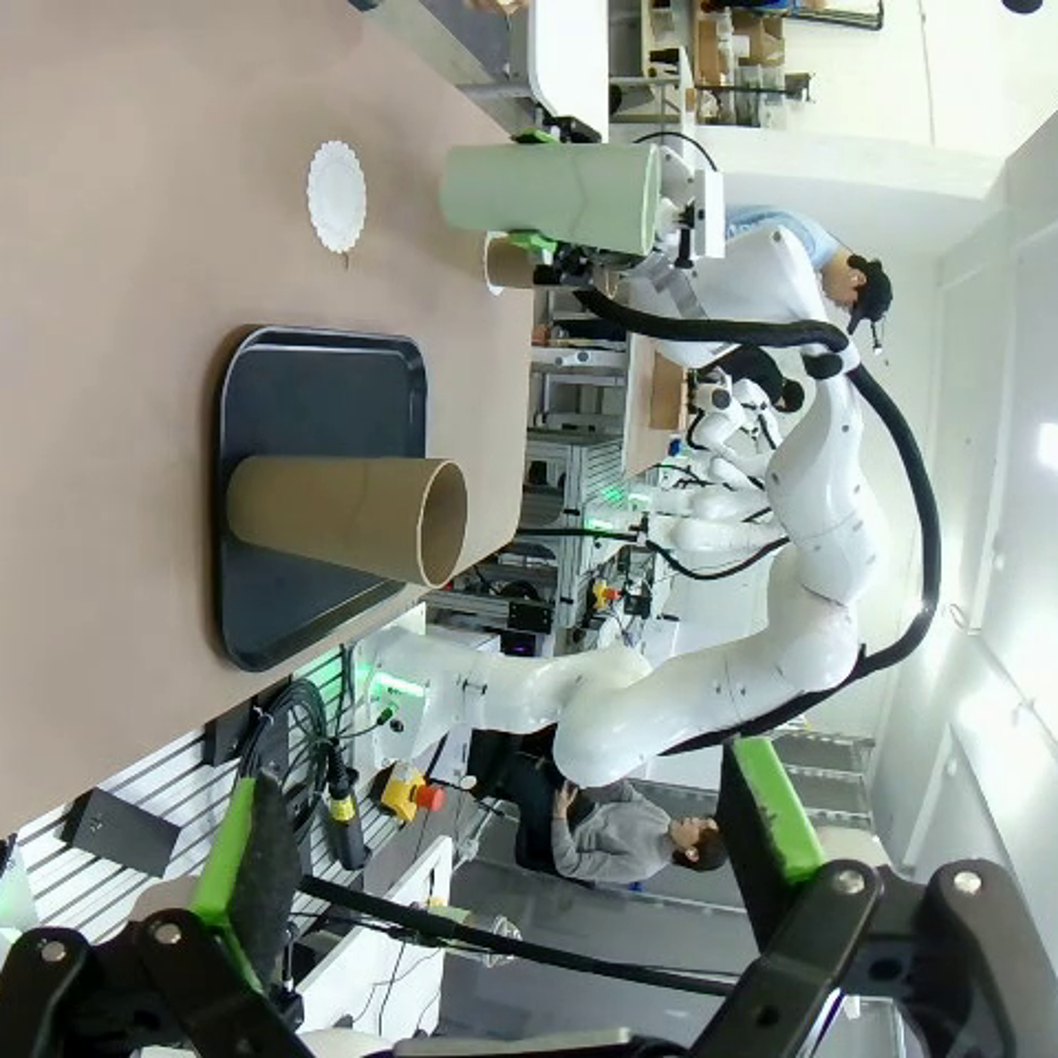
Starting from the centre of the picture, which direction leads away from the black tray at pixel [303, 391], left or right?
right
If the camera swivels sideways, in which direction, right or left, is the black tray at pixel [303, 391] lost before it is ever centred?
right
